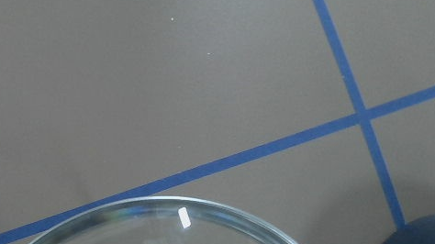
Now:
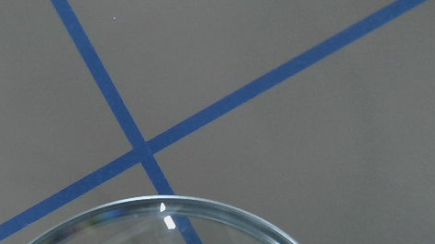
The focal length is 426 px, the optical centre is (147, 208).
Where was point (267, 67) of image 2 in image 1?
[38, 217]
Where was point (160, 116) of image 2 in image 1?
out of view
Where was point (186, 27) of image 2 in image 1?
out of view
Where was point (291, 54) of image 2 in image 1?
[58, 210]
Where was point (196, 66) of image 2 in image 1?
out of view
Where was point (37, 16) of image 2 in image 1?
out of view
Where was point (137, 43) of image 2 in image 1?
out of view
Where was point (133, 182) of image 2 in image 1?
out of view
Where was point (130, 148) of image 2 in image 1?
out of view
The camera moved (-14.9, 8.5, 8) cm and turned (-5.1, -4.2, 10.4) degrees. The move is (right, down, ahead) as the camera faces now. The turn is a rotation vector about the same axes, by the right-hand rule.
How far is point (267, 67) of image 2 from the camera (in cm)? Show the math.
Match in image 1: (38, 217)
Lens distortion: small
With the camera's turn undone = (38, 217) rotated by (5.1, 4.2, -10.4) degrees = (70, 196)
Parallax in x = 70 − 267 = -197 px
Pixels from centre = 70 − 147 = -77 px
Depth = (focal length × move right − pixels from centre × move ahead) / parallax = (426 × (-14.9) − (-77) × 8) / (-197) = (-6347.4 − (-616)) / (-197) = -5731.4 / (-197) = 29.1 cm
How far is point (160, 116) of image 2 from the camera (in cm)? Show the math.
Match in image 1: out of view, so can't triangulate
Depth by eye ≈ 29.4 cm
